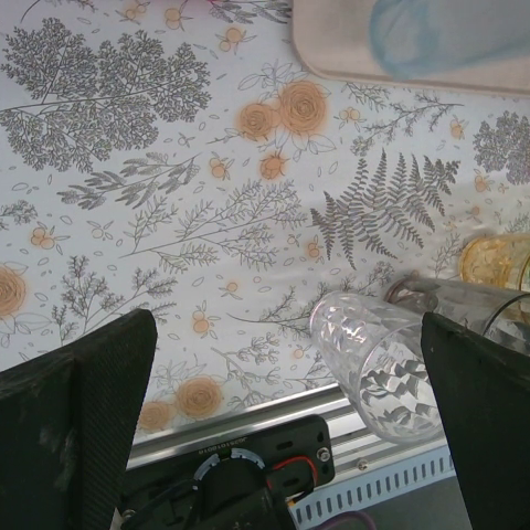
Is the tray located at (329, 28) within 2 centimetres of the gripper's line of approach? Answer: no
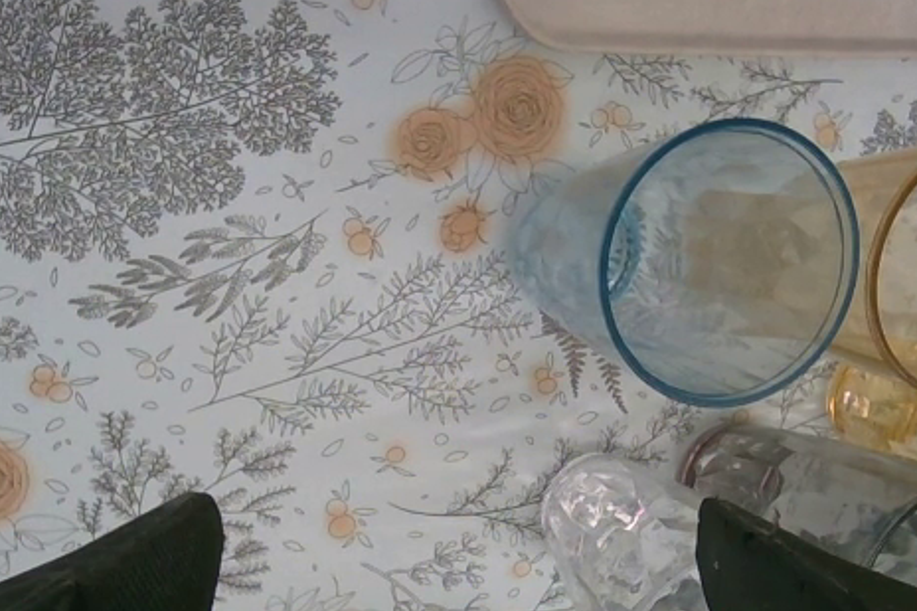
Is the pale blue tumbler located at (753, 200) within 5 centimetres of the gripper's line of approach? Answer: no
